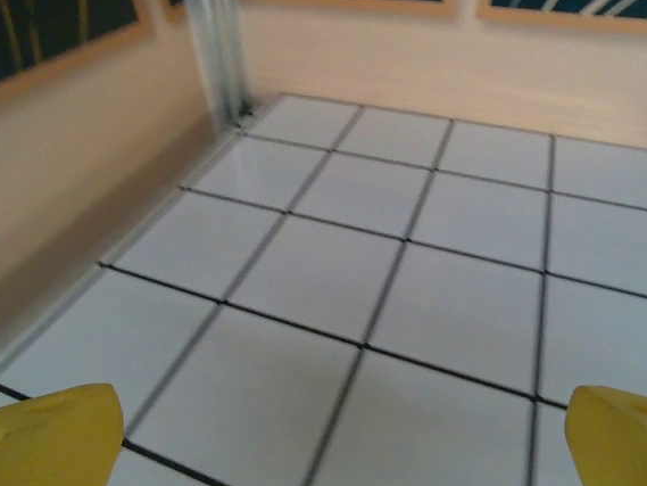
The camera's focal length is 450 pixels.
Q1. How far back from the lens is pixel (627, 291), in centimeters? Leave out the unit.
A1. 29.4

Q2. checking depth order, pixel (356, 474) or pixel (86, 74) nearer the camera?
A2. pixel (356, 474)

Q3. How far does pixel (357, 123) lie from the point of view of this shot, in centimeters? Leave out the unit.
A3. 48.0

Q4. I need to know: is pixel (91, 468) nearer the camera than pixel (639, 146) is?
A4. yes

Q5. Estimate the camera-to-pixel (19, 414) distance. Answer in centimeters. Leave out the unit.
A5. 7.8

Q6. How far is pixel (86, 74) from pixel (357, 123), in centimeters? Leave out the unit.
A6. 25.5

